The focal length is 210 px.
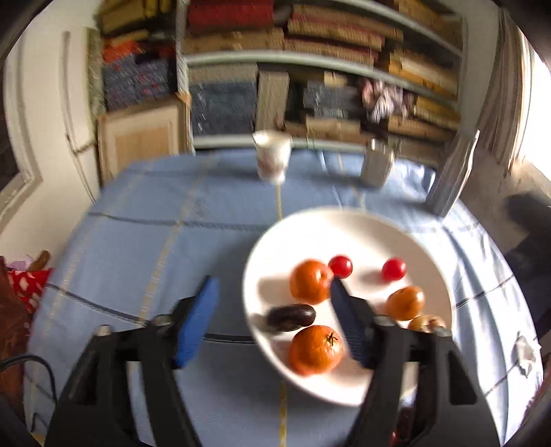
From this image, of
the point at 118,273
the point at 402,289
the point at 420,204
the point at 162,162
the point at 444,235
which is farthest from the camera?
the point at 162,162

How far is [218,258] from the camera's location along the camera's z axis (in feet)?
0.86

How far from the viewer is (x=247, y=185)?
1.308ft

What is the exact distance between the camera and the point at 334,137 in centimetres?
117.3

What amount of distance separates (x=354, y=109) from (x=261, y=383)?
1.35m

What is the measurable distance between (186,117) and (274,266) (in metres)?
1.09

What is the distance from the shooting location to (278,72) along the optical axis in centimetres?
101.2

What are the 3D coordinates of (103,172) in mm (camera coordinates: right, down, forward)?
(-1101, -356, 1018)

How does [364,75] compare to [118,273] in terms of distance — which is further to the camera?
[364,75]

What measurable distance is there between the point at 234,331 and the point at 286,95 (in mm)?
1230

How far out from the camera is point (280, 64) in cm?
99.1

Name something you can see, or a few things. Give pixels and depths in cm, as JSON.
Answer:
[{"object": "dark oblong fruit", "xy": [291, 317], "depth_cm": 16.1}, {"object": "silver pouch", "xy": [451, 178], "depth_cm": 31.1}, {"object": "white plate", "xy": [344, 234], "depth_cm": 28.8}, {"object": "yellowish fruit", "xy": [425, 323], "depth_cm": 15.3}, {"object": "metal tumbler", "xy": [377, 162], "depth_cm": 38.2}, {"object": "white cup", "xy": [271, 157], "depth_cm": 37.0}]

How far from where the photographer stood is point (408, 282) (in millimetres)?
236

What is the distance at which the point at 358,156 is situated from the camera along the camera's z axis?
0.51m

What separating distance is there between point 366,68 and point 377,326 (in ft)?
4.40

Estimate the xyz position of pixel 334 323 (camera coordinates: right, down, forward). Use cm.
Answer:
(6.6, 10.2, 20.1)

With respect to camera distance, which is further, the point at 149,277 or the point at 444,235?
the point at 444,235

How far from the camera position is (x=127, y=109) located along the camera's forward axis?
0.91m
